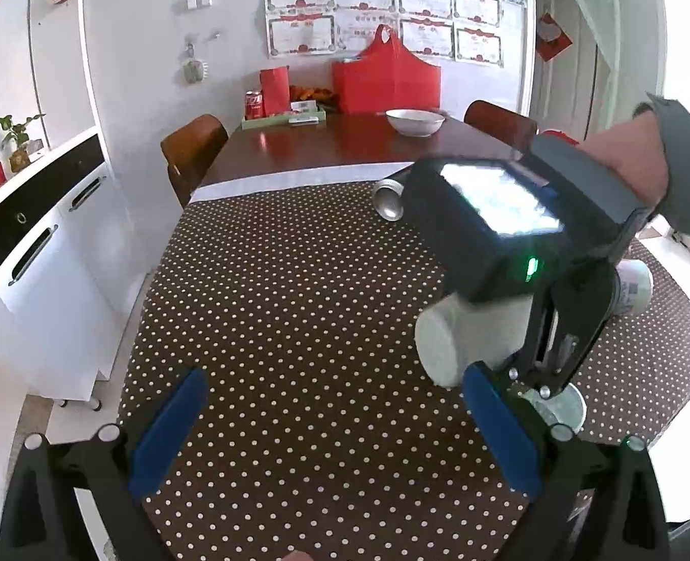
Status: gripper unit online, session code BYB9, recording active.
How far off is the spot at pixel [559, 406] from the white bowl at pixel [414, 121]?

~78.0 centimetres

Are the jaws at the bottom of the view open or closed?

They are open, with a wide gap between them.

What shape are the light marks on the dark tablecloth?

They are small round dots.

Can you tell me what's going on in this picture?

A gripper's open jaws face a table with a dark polka-dot cloth, while a second, hand-held gripper with a lit screen reaches in from the right over some cups or containers.

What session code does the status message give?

BYB9

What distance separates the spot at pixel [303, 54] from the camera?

~104.9 centimetres

